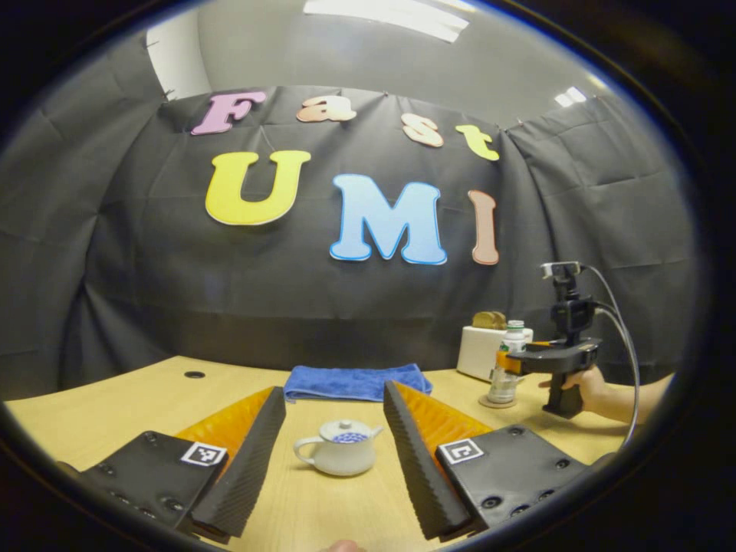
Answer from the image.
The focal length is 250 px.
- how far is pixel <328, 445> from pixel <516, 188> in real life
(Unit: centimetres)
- The distance from pixel <516, 188> to pixel <328, 445> is 128.9cm.
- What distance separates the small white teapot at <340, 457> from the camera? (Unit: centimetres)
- The depth of the small white teapot at <340, 457> is 20.9cm.
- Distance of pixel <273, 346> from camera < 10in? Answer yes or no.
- No
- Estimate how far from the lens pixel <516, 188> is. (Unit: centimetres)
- The camera is separated from pixel <516, 188> by 96.7cm.
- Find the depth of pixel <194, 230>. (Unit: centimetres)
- Along the camera's viewing axis, pixel <194, 230> is 60.3cm out.
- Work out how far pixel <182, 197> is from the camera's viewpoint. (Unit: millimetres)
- Pixel <182, 197> sits 606mm from the camera.
